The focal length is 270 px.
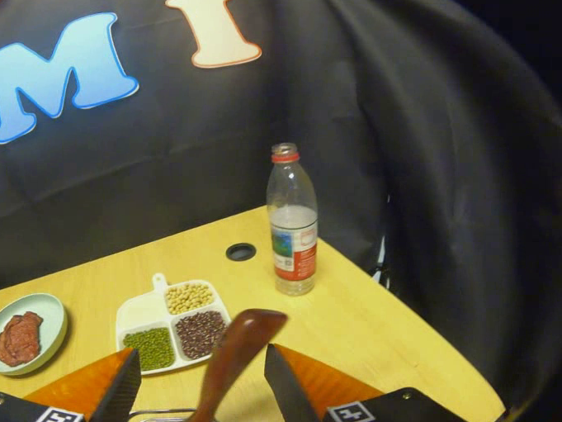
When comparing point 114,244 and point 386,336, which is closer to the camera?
point 386,336

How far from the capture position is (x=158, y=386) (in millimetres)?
215

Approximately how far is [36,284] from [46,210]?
0.20 m

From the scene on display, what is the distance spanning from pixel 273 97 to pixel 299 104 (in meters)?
0.06

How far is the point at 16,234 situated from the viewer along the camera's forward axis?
1.230 ft

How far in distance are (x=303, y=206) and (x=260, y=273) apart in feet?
0.55

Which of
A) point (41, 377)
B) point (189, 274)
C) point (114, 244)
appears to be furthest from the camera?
point (114, 244)

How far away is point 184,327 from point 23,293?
1.407 ft

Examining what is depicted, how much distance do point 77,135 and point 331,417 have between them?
1.970 ft

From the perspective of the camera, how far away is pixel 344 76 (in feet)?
1.86

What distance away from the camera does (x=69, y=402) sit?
49 mm

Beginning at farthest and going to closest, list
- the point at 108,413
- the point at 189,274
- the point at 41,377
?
the point at 189,274, the point at 41,377, the point at 108,413

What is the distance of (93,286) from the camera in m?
0.38

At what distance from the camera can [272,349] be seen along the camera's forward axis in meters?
0.13

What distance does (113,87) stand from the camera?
40.9 cm

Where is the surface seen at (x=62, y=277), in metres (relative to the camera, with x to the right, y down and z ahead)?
(-0.450, 0.154, 0.400)

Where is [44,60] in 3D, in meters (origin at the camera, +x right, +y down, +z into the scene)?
(-0.442, -0.401, 0.303)

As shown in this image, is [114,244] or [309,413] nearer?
[309,413]

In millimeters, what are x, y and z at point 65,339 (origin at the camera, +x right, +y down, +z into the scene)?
(-310, 219, 255)

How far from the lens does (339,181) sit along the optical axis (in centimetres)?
65.6

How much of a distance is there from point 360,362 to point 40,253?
680 millimetres

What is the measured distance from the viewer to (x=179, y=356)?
24.9cm

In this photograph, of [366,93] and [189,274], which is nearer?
[189,274]
